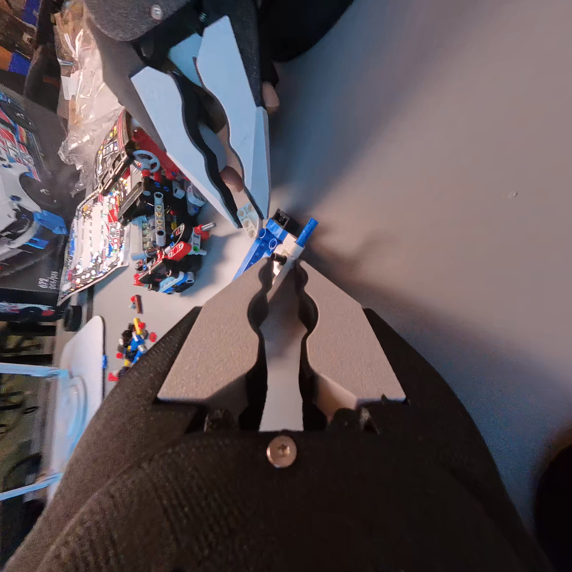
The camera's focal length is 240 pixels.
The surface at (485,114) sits 4.5 inches from the camera.
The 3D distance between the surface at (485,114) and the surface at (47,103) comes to 42.6 inches.
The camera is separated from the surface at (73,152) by 16.2 inches.
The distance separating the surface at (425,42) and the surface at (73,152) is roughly 20.7 inches.
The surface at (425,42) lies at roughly 5.3 inches from the camera.
